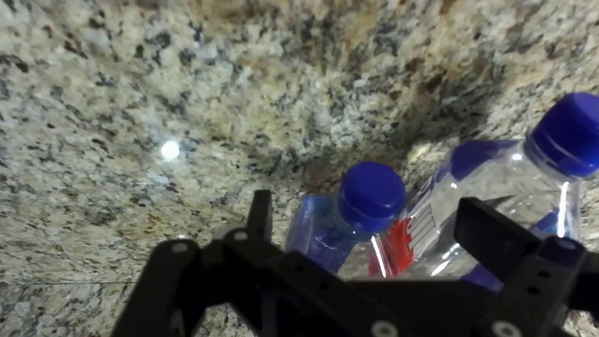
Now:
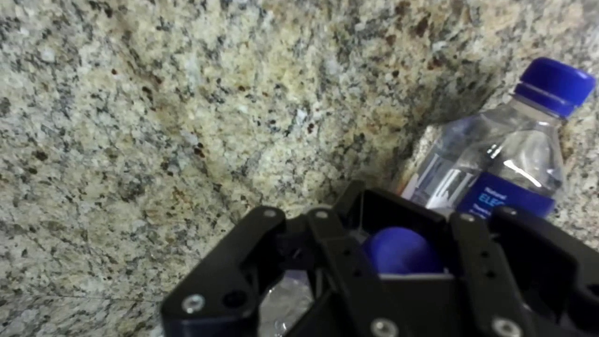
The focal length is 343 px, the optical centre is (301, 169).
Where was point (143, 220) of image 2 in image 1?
[120, 236]
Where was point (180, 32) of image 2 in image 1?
[130, 88]
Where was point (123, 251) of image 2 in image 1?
[104, 255]
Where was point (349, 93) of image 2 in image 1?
[340, 141]
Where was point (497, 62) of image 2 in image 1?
[509, 114]
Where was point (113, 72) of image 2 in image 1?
[49, 126]
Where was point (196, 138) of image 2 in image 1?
[166, 179]
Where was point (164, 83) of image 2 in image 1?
[119, 135]
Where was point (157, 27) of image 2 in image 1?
[97, 82]
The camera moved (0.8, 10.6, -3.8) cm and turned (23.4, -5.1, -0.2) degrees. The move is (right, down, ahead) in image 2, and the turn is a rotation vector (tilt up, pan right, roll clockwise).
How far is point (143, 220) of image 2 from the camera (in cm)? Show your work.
In image 1: (120, 236)
Lens distortion: small
Without the rotation = (120, 236) rotated by (-23.4, 5.1, 0.2) degrees = (128, 396)
Disparity in y = 396 - 220 = 176 px
Pixels from centre = 396 - 169 = 227 px
Depth = (focal length * move down - pixels from centre * move ahead) / disparity = (343 * 10.6 - 227 * (-3.8)) / 176 = (3635.8 - (-862.6)) / 176 = 4498.4 / 176 = 25.6 cm
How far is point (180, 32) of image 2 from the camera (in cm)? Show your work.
In image 1: (130, 88)
Lens distortion: small
Without the rotation = (130, 88) rotated by (-23.4, 5.1, 0.2) degrees = (169, 230)
Disparity in y = 230 - 32 = 198 px
Pixels from centre = 230 - 169 = 61 px
Depth = (focal length * move down - pixels from centre * move ahead) / disparity = (343 * 10.6 - 61 * (-3.8)) / 198 = (3635.8 - (-231.8)) / 198 = 3867.6 / 198 = 19.5 cm
